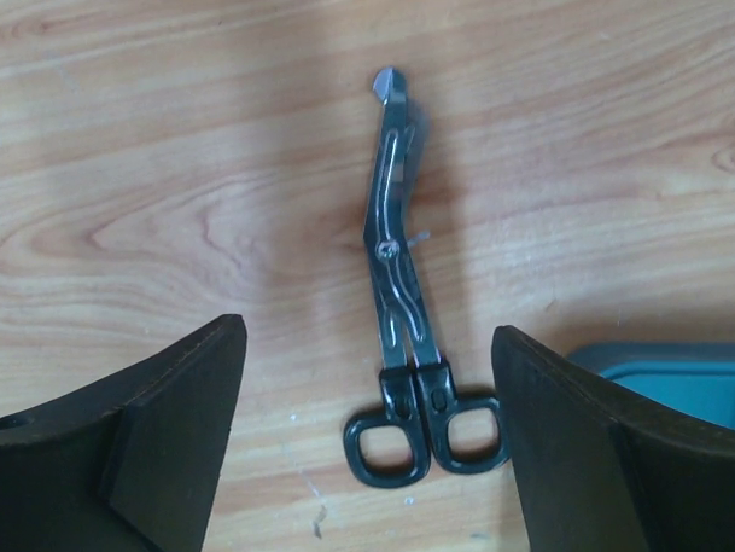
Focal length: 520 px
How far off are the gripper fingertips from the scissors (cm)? ~5.0 cm
